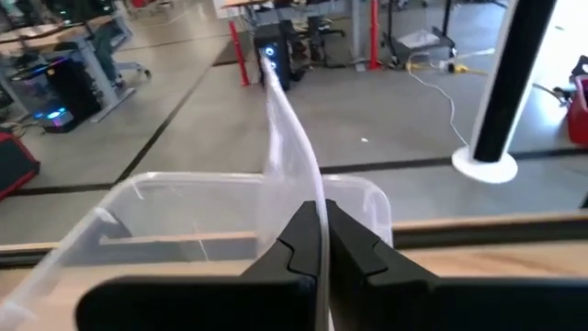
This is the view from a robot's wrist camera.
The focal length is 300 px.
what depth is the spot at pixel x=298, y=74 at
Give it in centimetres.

approx. 284 centimetres

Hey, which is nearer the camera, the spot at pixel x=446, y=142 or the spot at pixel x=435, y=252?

the spot at pixel x=435, y=252

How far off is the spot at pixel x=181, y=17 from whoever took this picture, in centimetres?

approx. 472 centimetres

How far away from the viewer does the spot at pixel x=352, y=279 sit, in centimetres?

approx. 7 centimetres

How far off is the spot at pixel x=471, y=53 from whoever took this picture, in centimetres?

approx. 278 centimetres

